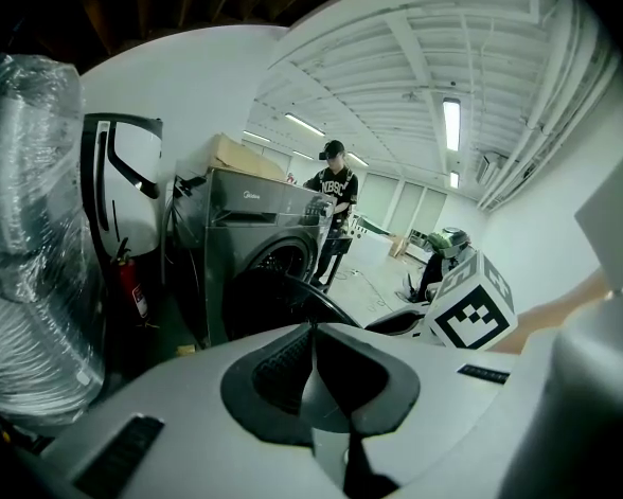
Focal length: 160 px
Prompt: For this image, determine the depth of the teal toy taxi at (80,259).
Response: There isn't a teal toy taxi in this view.

Prompt: I'm trying to figure out if pixel (357,185) or pixel (362,148) is closer to the camera. Which?
Response: Pixel (357,185) is in front.

Prompt: Locate any machine with one point.
Response: (257,205)

Prompt: For this photo, is pixel (427,193) or pixel (164,279) closer to the camera?
Response: The nearer one is pixel (164,279).

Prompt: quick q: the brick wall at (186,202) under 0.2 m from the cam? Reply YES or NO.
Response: I can't find the brick wall in this picture.

